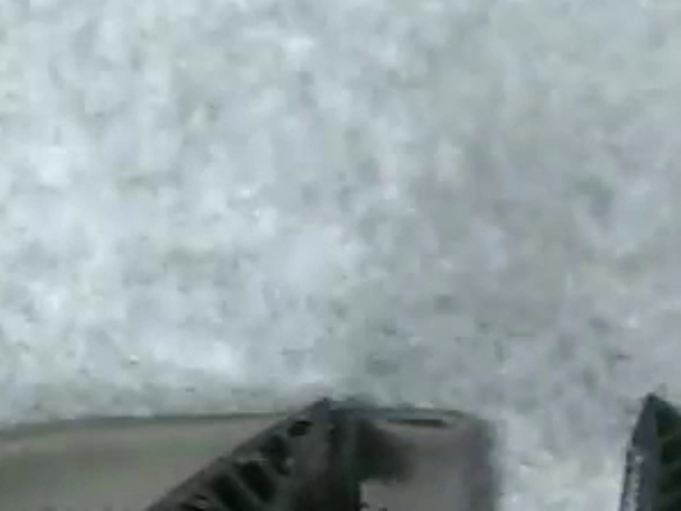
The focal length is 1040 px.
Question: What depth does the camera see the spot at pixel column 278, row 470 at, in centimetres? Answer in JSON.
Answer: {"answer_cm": 11.4}

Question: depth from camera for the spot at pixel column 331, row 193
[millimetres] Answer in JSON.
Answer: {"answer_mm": 112}

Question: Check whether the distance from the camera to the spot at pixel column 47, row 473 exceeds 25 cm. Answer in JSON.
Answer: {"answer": false}

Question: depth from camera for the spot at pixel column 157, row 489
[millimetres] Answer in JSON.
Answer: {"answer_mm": 126}

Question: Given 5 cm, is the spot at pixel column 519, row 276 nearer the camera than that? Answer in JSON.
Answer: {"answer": false}

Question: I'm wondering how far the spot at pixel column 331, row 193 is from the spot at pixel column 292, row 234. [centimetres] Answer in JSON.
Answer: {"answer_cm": 0.7}

